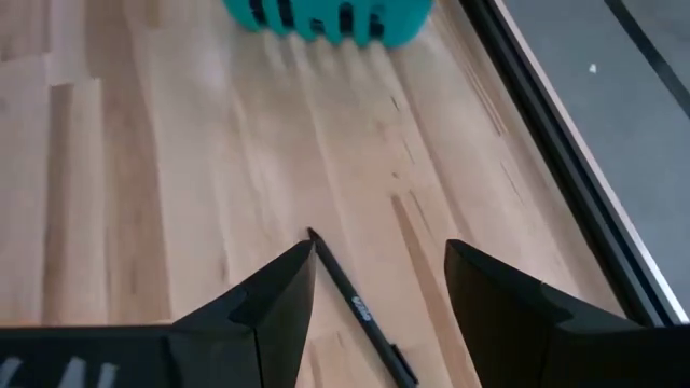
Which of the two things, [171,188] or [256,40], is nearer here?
[171,188]

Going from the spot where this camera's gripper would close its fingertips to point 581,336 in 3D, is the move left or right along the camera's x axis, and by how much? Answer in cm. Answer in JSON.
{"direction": "right", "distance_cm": 2.5}

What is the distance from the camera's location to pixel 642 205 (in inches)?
10.97

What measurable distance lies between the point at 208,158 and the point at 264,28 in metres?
0.15

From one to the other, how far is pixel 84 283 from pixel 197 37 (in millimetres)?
236

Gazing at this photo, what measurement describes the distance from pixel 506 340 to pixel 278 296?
0.05 meters

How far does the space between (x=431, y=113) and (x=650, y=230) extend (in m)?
0.20

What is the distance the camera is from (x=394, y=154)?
0.29m

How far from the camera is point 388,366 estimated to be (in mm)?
237

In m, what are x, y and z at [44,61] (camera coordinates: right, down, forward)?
(-0.279, -0.122, 0.317)

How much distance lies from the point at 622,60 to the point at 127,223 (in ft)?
6.01

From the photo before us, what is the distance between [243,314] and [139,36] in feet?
1.21

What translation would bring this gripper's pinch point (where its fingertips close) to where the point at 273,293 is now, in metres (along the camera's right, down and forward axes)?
(-0.026, 0.001, -0.040)

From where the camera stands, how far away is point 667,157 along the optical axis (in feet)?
4.16

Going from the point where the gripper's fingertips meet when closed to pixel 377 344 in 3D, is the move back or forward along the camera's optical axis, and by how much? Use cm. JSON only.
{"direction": "forward", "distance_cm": 13.2}

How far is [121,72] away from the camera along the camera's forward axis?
1.037 feet

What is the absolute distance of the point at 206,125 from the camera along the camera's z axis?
299mm

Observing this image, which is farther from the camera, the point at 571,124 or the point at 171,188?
the point at 571,124

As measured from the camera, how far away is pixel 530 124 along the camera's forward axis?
309mm

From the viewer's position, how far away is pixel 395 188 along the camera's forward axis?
0.28 meters

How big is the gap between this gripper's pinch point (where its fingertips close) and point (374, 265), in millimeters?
157

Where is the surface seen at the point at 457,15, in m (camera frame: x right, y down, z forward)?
(0.109, -0.182, 0.352)

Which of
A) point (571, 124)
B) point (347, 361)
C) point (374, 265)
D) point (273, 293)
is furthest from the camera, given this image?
point (571, 124)

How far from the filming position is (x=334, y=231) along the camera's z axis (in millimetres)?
270

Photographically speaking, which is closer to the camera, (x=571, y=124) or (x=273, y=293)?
(x=273, y=293)

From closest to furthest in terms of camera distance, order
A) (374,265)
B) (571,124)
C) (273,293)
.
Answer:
(273,293)
(374,265)
(571,124)

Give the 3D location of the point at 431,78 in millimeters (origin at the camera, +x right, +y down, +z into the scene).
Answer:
(76, -108, 324)
